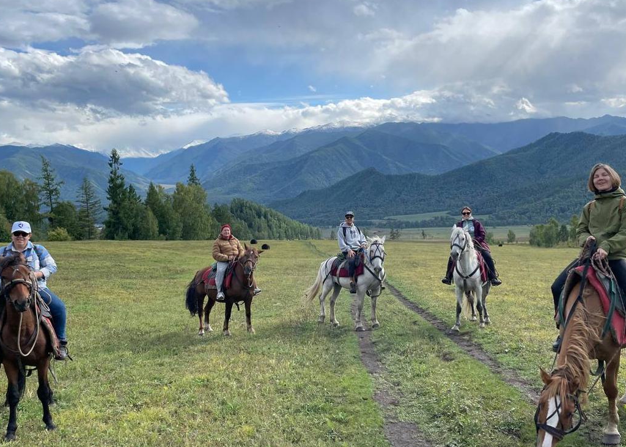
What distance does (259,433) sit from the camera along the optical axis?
760cm

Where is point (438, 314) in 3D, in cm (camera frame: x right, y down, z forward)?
(536, 385, 1848)

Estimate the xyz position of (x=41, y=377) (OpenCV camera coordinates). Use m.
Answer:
(-4.91, 2.79, 7.99)

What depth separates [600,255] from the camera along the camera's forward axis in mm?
7108

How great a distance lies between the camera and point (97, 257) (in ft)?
129

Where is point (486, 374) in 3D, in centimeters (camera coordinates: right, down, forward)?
(416, 362, 1046)

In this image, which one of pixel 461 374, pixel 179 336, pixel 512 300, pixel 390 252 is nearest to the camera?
pixel 461 374

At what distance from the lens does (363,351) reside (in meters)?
12.9

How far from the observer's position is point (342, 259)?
16187mm

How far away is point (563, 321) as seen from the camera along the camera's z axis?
23.9 ft

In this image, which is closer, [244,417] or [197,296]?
[244,417]

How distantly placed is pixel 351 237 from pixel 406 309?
5588 mm

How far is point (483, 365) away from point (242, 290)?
7.73m

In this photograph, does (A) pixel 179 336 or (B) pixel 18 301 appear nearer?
(B) pixel 18 301

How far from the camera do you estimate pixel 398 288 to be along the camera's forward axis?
1069 inches

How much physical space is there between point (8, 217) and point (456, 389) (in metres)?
81.9

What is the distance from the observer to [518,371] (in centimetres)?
1069

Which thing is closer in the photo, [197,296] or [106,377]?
[106,377]

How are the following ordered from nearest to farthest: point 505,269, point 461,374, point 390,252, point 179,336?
1. point 461,374
2. point 179,336
3. point 505,269
4. point 390,252

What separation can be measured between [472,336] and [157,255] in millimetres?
36579

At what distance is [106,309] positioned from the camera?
67.4 feet

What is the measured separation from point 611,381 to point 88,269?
3365cm

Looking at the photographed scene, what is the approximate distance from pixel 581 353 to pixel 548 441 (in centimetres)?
132
